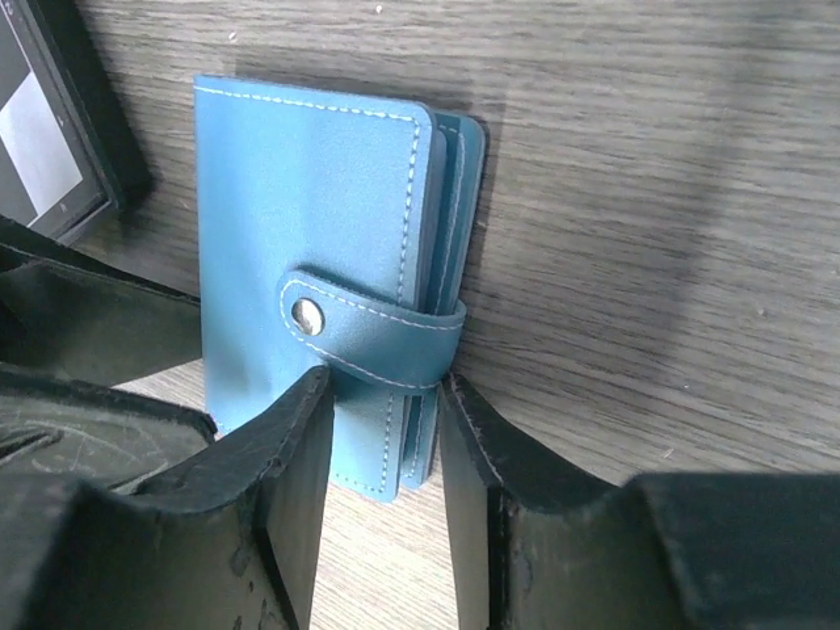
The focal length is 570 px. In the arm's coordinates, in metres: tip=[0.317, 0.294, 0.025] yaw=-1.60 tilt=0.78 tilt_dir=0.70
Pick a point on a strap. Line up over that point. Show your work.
Strap: at (383, 341)
Going straight down, the gripper lands at: (385, 380)
Gap right in the picture ≈ 0.008 m
Gap up in the picture ≈ 0.016 m
Picture right, in the arm's axes = (cos(yaw), sin(yaw)) = (cos(-1.60), sin(-1.60)) = (-0.029, -1.000)
Picture up, in the arm's axes = (-sin(yaw), cos(yaw)) = (1.000, -0.029)
Move = gap right · picture right + gap up · picture up = 0.008 · (-0.029, -1.000) + 0.016 · (1.000, -0.029) = (0.016, -0.008) m
Goal = tip + move = (0.317, 0.294) + (0.016, -0.008) = (0.333, 0.286) m
Distance to move = √(0.016² + (-0.008)²) = 0.018 m
Lined up before the move (within 0.02 m)? 0.018 < 0.02, so yes
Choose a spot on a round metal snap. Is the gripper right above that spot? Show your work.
Round metal snap: at (306, 314)
Going straight down, the gripper lands at: (385, 380)
Gap right in the picture ≈ -0.015 m
Gap up in the picture ≈ 0.020 m
Picture right, in the arm's axes = (cos(yaw), sin(yaw)) = (cos(-1.60), sin(-1.60)) = (-0.029, -1.000)
Picture up, in the arm's axes = (-sin(yaw), cos(yaw)) = (1.000, -0.029)
Move = gap right · picture right + gap up · picture up = -0.015 · (-0.029, -1.000) + 0.020 · (1.000, -0.029) = (0.020, 0.014) m
Goal = tip + move = (0.317, 0.294) + (0.020, 0.014) = (0.337, 0.308) m
Distance to move = √(0.020² + 0.014²) = 0.024 m
Lined up (within 0.02 m)? 0.024 ≥ 0.02, so no
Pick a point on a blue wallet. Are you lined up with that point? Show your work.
Blue wallet: at (341, 173)
Going straight down, the gripper lands at: (385, 380)
Gap right in the picture ≈ -0.004 m
Gap up in the picture ≈ 0.054 m
Picture right, in the arm's axes = (cos(yaw), sin(yaw)) = (cos(-1.60), sin(-1.60)) = (-0.029, -1.000)
Picture up, in the arm's axes = (-sin(yaw), cos(yaw)) = (1.000, -0.029)
Move = gap right · picture right + gap up · picture up = -0.004 · (-0.029, -1.000) + 0.054 · (1.000, -0.029) = (0.054, 0.002) m
Goal = tip + move = (0.317, 0.294) + (0.054, 0.002) = (0.371, 0.296) m
Distance to move = √(0.054² + 0.002²) = 0.054 m
Lined up (within 0.02 m)? 0.054 ≥ 0.02, so no
